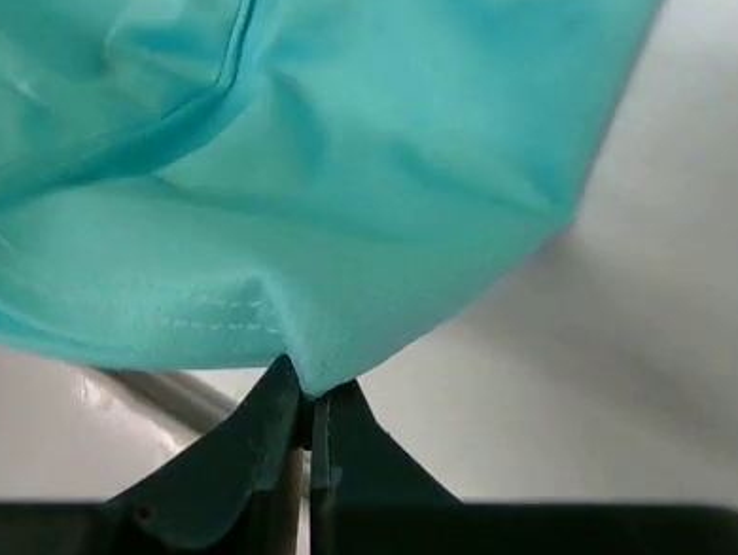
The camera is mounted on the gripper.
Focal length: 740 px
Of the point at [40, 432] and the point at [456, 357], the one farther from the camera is the point at [40, 432].
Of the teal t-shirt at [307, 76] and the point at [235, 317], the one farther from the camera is the teal t-shirt at [307, 76].
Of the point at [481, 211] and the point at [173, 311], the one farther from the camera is the point at [481, 211].
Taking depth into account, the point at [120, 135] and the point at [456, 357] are 13.2 centimeters apart.
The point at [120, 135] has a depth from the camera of 22.5 centimeters.
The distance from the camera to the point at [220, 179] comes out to 22.5 centimeters.
